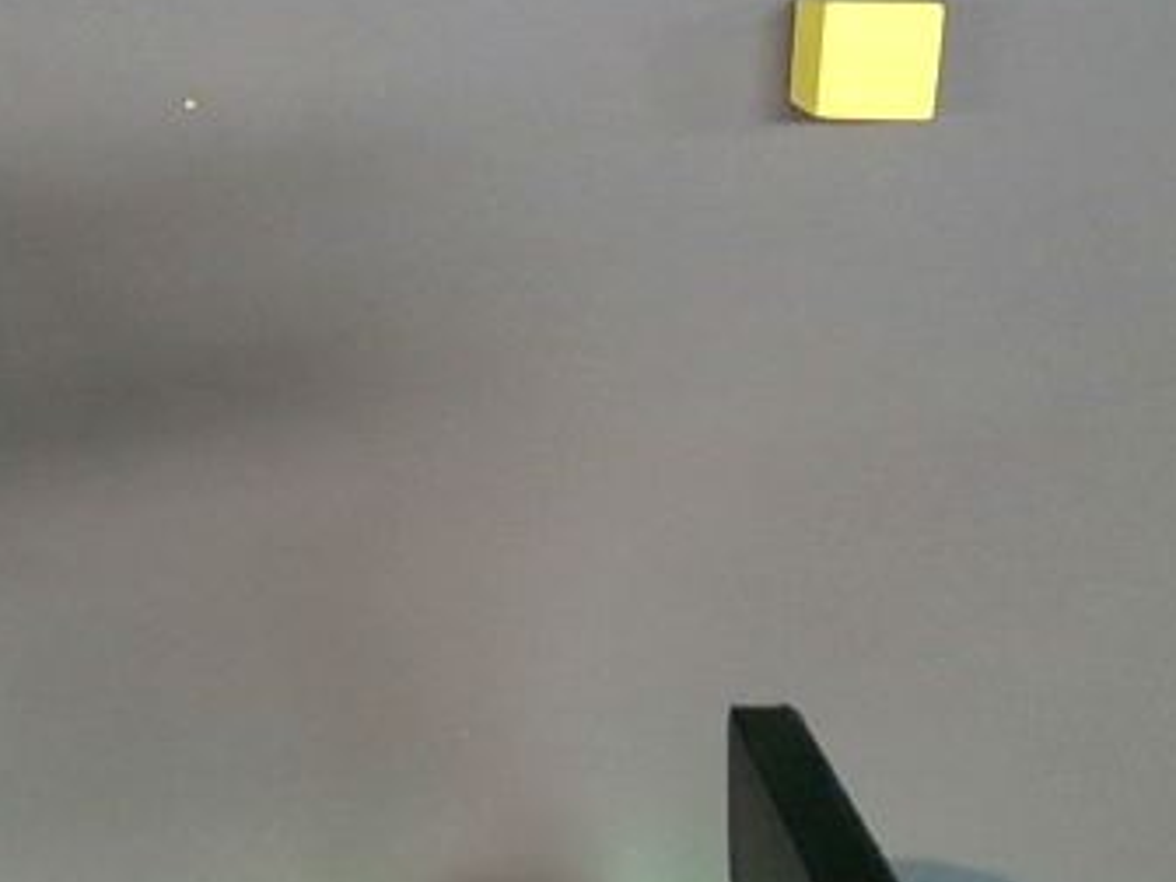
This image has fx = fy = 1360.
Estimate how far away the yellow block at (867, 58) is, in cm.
55.9
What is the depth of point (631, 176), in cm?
62.0
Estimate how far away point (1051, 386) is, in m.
0.640
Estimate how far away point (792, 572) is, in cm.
66.6
